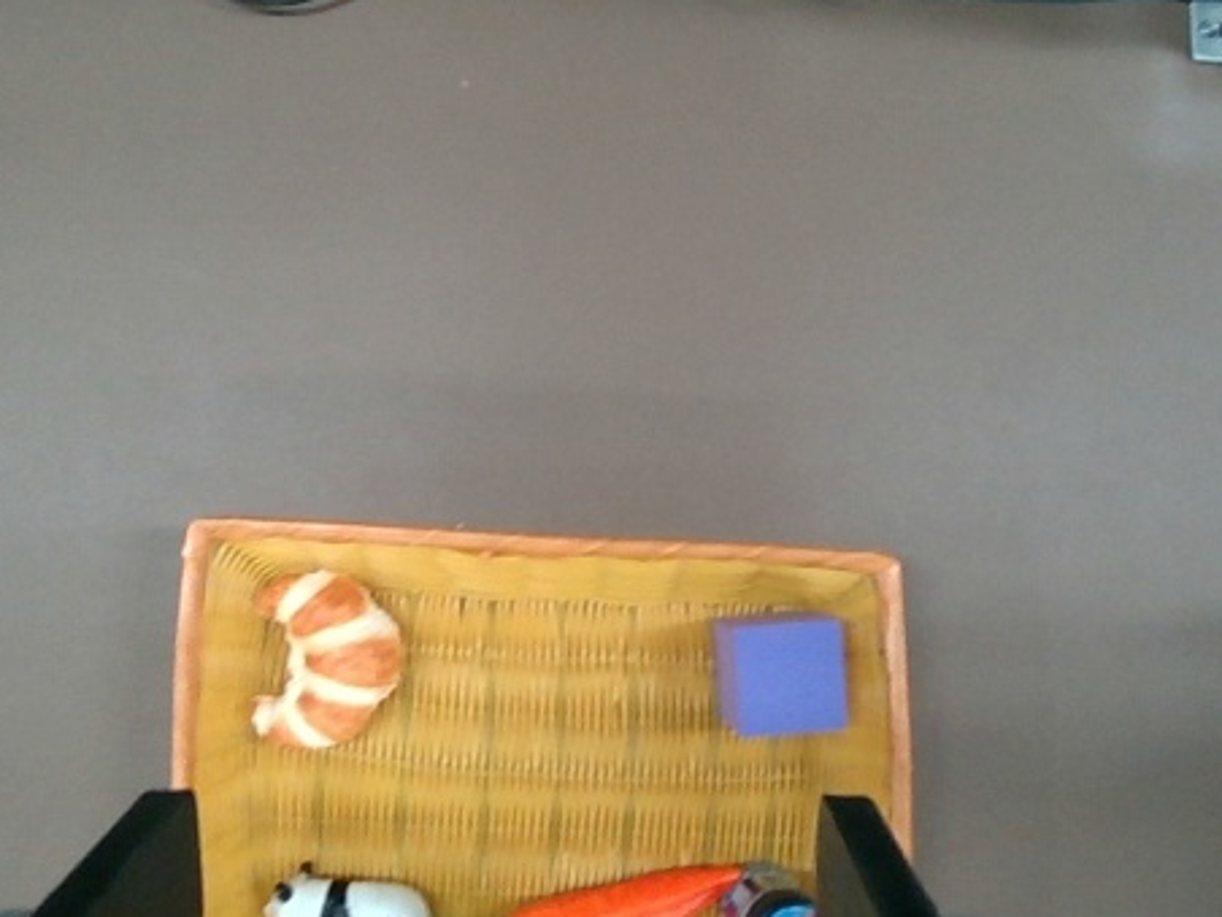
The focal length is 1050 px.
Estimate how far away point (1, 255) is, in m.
0.63
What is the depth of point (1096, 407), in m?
0.67
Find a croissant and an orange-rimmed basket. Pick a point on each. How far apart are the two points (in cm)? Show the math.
Croissant: pixel (331, 655), depth ≈ 57.5 cm
Orange-rimmed basket: pixel (190, 696), depth ≈ 56.0 cm
Offset in the image plane ≈ 7.5 cm
Depth offset = 57.5 − 56.0 = 1.5 cm
Distance = √(offset in the image plane² + depth offset²) = √(7.5² + 1.5²) = 7.6 cm
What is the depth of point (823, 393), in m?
0.66
